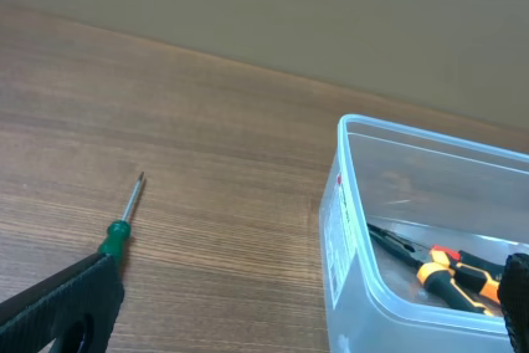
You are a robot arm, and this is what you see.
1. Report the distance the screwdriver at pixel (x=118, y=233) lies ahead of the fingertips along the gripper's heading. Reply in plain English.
The screwdriver at pixel (x=118, y=233): 5.7 in.
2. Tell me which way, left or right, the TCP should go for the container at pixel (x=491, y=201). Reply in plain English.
For the container at pixel (x=491, y=201), it's right.
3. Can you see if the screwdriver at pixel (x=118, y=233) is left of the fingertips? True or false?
True
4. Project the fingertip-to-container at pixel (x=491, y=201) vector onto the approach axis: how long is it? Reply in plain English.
9.7 in more.
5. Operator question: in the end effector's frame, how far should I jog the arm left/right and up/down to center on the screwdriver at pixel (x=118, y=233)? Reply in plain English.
Move the gripper 5.3 in left and 4.4 in down.
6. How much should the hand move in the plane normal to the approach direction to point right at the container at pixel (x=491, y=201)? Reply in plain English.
The in-plane displacement from the gripper axis to the container at pixel (x=491, y=201) amounts to 6.7 in right and 6.3 in down.
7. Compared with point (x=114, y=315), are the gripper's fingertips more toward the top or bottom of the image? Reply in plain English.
The gripper's fingertips are nearer the top of the image than point (x=114, y=315).
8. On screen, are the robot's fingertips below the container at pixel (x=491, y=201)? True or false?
True.
